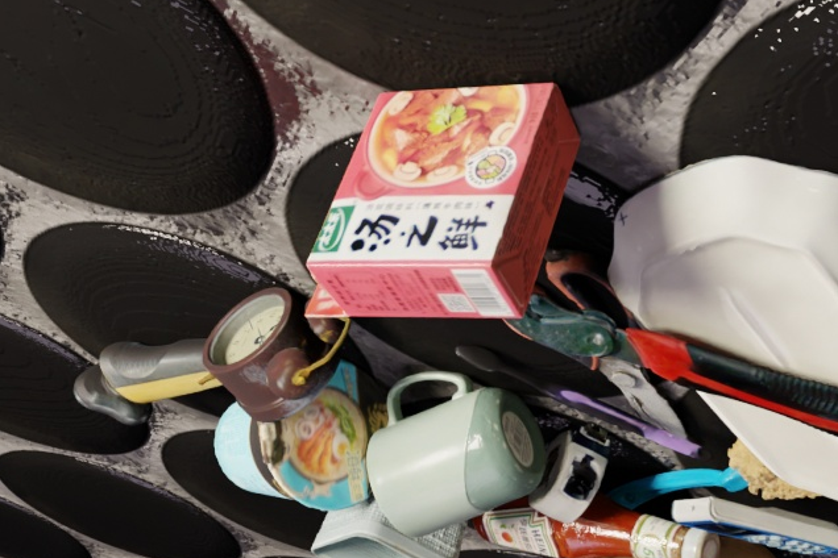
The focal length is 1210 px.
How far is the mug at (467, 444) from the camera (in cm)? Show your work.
Edge pixels: (366, 456), (547, 456)
Actual span ≈ 13.0 cm
Span in pixels = 547 − 366 = 181 px
Depth = focal length × actual span / span in pixels = 1210 × 13.0 / 181 = 86.9 cm
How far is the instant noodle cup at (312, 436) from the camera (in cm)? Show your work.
Edge pixels: (217, 423), (384, 423)
Actual span ≈ 12.6 cm
Span in pixels = 384 − 217 = 167 px
Depth = focal length × actual span / span in pixels = 1210 × 12.6 / 167 = 91.3 cm
